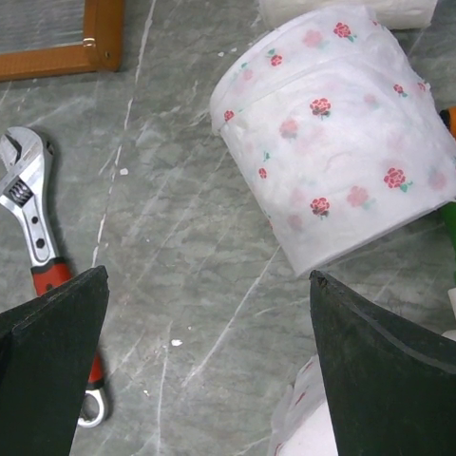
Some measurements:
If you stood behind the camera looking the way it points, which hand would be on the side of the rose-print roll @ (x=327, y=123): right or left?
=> right
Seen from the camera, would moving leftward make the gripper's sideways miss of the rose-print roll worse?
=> yes
